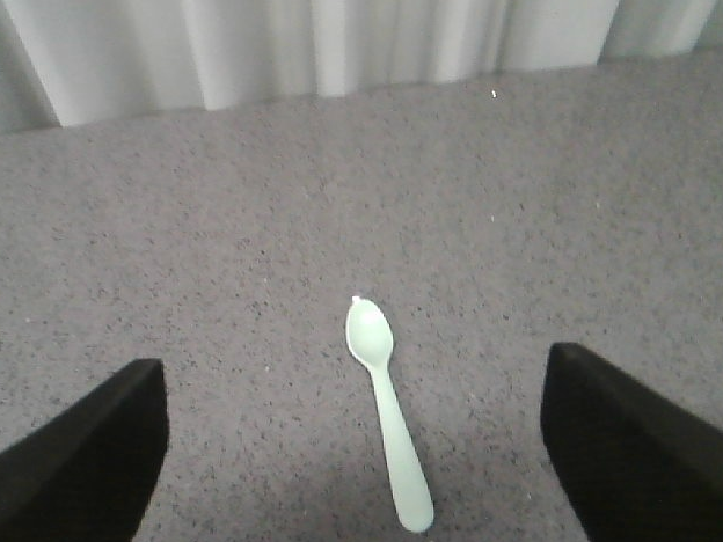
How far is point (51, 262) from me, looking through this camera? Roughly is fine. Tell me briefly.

Point (51, 262) sits 0.47 metres from the camera.

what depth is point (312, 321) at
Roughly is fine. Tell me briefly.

Point (312, 321) lies at roughly 0.44 metres from the camera.

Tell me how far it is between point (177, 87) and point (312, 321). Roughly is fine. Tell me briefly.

The distance from point (177, 87) to point (312, 321) is 0.33 metres.

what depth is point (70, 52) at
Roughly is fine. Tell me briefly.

The camera is separated from point (70, 52) by 0.53 metres.

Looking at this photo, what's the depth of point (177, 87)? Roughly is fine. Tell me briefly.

Point (177, 87) sits 0.60 metres from the camera.

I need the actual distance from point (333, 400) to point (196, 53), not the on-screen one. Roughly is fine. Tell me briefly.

Between point (333, 400) and point (196, 53), the distance is 0.36 metres.

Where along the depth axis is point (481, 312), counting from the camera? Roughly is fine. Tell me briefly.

From where the picture was taken, point (481, 312) is about 0.44 metres away.

